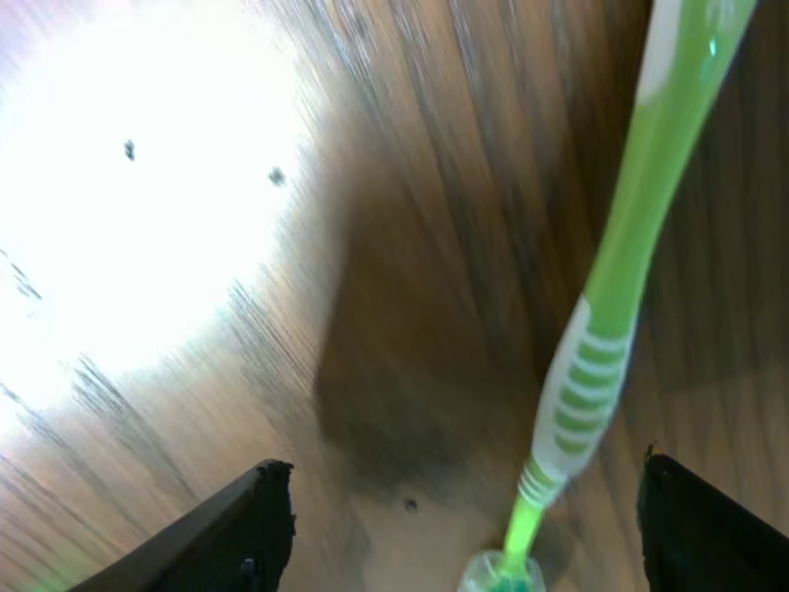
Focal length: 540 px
Question: Operator question: how far should I jog the arm left/right and up/down to center on the green toothbrush @ (x=697, y=27)? Use a full sentence.
Answer: To line the gripper up with the green toothbrush @ (x=697, y=27), it should move 1.3 inches right and 2.9 inches up.

Question: how far forward must the claw go to be level with the green toothbrush @ (x=697, y=27)
Use a full sentence.
Answer: Along the tool axis, the green toothbrush @ (x=697, y=27) sits beyond the tool tip by 0.4 inches.

